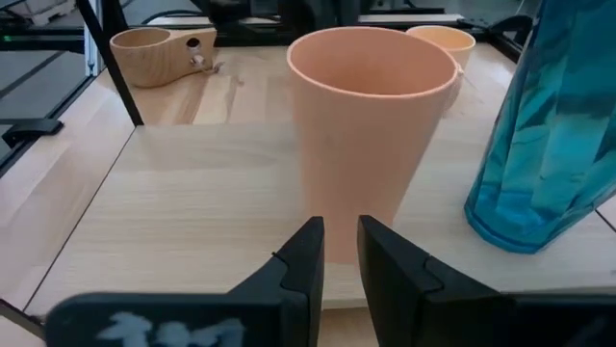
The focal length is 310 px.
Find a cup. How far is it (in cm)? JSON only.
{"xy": [375, 77], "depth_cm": 17.8}
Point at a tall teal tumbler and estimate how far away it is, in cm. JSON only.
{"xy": [546, 177], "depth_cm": 17.3}
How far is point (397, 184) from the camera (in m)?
0.157
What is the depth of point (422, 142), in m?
0.140
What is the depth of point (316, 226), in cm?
9.4
